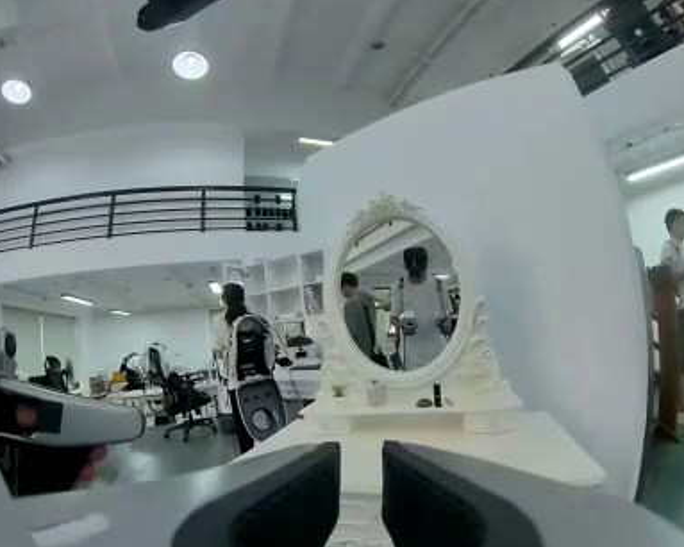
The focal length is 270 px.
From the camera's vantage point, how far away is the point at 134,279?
391.6 centimetres

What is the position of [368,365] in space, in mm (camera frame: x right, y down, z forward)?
(97, 338, 944)

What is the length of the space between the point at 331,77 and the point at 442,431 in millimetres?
6118

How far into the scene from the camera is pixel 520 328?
2.994ft

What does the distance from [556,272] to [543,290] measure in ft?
0.268

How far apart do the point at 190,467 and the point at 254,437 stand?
103.9cm

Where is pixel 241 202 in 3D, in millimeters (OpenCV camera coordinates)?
(-1748, -1256, 4590)

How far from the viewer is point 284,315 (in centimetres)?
264.5

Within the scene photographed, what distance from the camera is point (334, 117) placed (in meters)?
5.448

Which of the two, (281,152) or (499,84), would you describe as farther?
(281,152)

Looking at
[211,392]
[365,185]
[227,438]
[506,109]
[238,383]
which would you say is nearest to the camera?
[506,109]

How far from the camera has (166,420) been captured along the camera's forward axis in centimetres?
315.6

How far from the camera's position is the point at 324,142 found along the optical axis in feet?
18.434

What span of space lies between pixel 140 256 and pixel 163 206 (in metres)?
0.904

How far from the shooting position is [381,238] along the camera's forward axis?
105.1 cm

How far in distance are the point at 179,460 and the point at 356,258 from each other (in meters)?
2.625

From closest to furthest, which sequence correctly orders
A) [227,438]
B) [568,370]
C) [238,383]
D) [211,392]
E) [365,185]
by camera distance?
[568,370] < [238,383] < [365,185] < [227,438] < [211,392]

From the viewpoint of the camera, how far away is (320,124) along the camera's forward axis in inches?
211.31

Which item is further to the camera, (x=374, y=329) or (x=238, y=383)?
(x=238, y=383)

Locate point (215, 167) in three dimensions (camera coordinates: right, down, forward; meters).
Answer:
(-2.268, -1.940, 4.544)

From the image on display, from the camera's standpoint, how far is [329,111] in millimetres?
5371

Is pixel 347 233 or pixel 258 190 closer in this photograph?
pixel 347 233

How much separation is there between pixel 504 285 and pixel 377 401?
0.698 m
